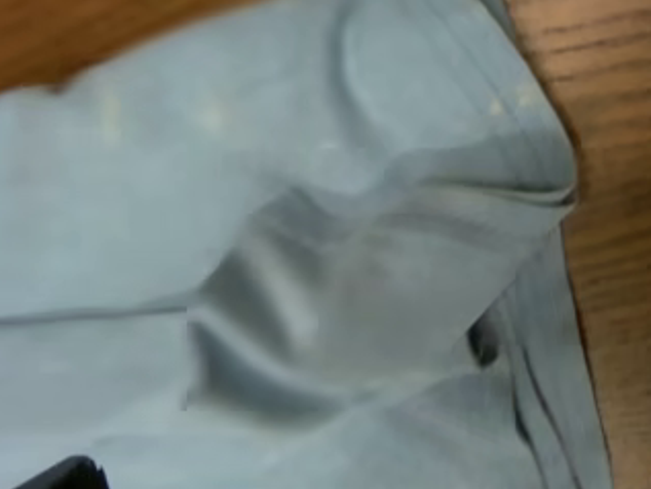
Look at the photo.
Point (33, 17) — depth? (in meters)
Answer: 0.218 m
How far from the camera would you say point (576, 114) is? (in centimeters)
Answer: 16.3 cm
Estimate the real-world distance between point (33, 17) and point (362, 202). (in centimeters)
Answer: 12.2 cm
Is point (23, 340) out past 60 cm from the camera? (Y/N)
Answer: N
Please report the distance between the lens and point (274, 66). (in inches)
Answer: 7.5 in
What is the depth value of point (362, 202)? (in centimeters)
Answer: 19.1 cm
